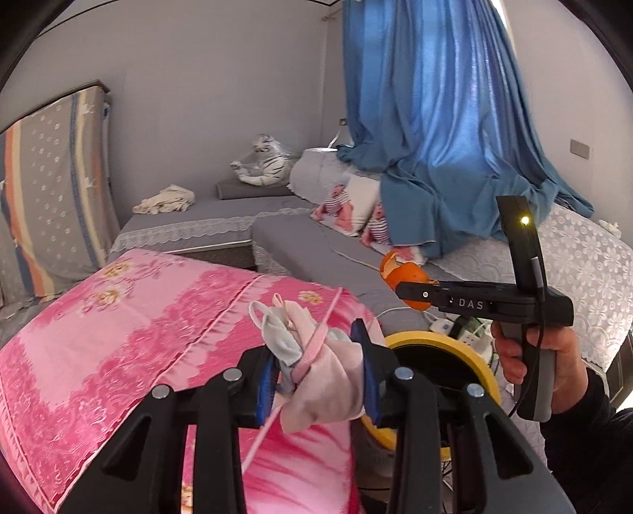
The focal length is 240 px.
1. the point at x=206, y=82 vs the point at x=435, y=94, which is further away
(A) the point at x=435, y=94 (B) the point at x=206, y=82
B
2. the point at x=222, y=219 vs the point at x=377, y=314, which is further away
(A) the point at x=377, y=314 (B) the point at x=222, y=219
B
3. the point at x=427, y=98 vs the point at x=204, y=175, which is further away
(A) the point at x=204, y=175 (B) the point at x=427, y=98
A
